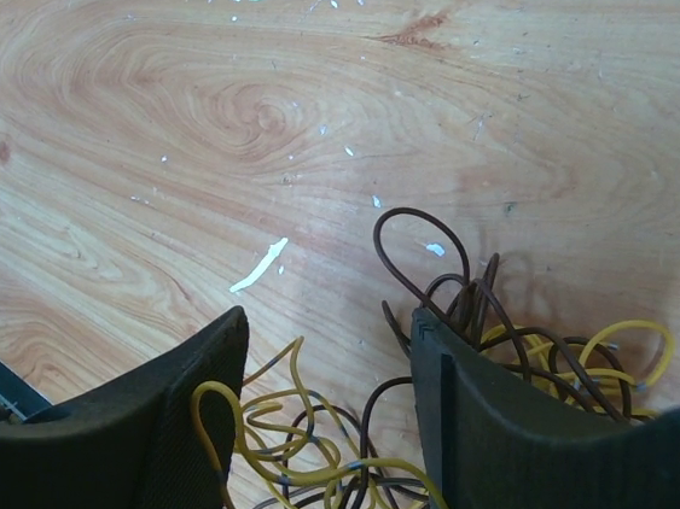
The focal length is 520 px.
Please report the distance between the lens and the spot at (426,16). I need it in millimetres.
166 mm

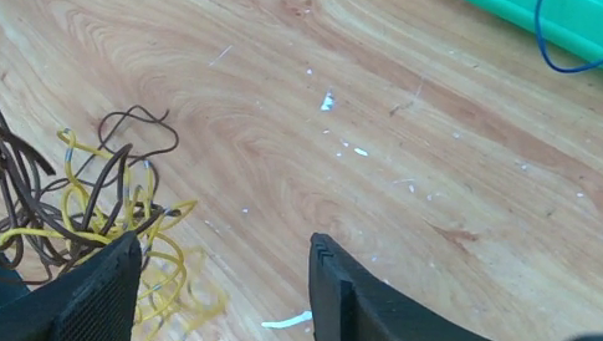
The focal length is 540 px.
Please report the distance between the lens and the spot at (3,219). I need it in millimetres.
379 mm

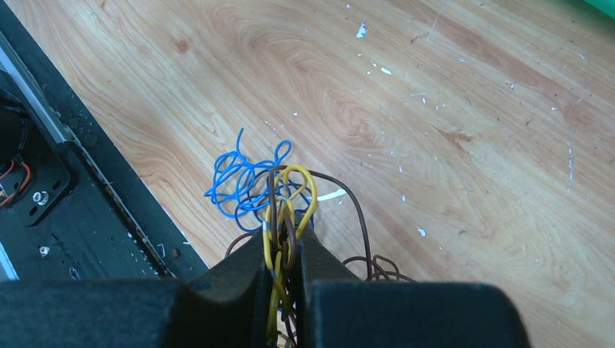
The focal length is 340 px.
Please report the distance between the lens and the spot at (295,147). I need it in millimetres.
277 mm

